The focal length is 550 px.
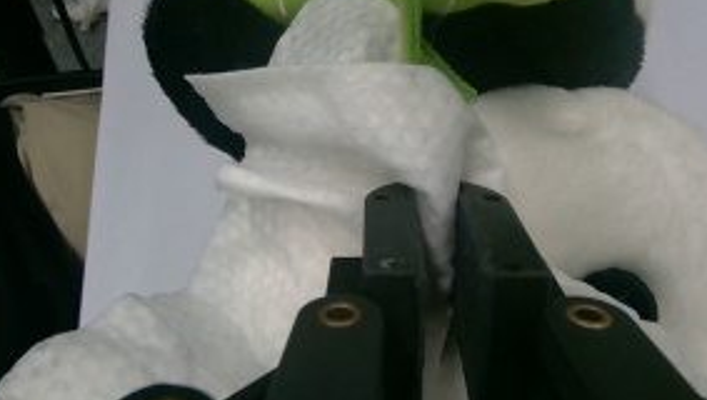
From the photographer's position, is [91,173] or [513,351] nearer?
[513,351]

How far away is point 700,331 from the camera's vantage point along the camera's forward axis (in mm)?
121

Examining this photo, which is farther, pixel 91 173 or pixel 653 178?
pixel 91 173

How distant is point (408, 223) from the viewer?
8.7cm

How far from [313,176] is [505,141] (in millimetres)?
40

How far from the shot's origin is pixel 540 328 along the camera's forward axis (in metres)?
0.069

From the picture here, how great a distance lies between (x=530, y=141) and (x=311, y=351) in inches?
2.74

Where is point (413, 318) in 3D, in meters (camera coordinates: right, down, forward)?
(0.008, 0.016, 0.074)

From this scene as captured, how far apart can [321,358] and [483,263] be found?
2.8 cm

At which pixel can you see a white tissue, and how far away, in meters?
(348,138), 0.098 meters

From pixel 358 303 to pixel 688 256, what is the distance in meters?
0.085

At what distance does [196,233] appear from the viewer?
0.216 metres

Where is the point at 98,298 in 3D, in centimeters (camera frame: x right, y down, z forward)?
(-9.4, 3.7, 20.6)

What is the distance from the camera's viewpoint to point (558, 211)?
11.2cm

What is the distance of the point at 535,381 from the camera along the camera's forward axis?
0.073m

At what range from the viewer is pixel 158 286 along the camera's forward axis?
208 mm

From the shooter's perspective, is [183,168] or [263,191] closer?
[263,191]

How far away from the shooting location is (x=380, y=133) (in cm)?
9.5
